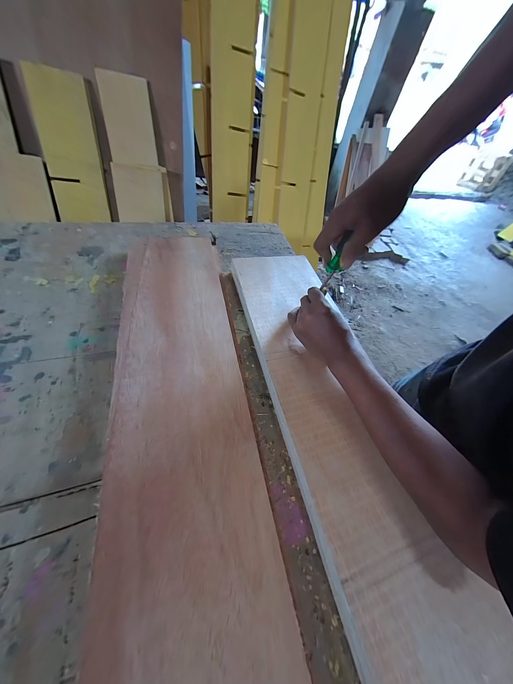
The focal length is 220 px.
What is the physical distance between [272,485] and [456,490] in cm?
21.3

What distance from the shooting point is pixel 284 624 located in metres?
0.22

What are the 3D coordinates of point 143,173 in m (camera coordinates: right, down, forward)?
(-0.530, -0.789, 1.023)

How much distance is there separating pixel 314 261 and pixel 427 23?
1776mm

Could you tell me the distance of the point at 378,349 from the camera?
1.58 metres

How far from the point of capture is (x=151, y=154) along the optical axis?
1081mm

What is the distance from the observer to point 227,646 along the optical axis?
21.0 centimetres

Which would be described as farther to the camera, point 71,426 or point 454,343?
point 454,343

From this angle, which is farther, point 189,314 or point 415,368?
point 415,368

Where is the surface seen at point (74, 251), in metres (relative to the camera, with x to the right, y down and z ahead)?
(-0.443, -0.220, 0.534)

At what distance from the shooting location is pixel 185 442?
0.990ft

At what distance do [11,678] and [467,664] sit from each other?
16.90 inches

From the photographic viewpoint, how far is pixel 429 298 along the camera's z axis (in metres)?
2.03

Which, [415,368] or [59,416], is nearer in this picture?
[59,416]

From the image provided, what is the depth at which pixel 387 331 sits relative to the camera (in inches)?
67.83

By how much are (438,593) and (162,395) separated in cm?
40.7

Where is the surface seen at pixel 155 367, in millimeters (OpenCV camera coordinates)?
(-167, 42, 363)

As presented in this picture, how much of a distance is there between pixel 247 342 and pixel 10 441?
37.8 centimetres

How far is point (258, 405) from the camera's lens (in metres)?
0.38

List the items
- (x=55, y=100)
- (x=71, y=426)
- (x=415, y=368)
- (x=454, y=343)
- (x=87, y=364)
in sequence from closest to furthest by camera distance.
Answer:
(x=71, y=426)
(x=87, y=364)
(x=55, y=100)
(x=415, y=368)
(x=454, y=343)

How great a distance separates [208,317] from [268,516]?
13.03 inches

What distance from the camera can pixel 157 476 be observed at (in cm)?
27.6

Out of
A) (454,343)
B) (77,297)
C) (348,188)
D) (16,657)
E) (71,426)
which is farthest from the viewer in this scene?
(348,188)
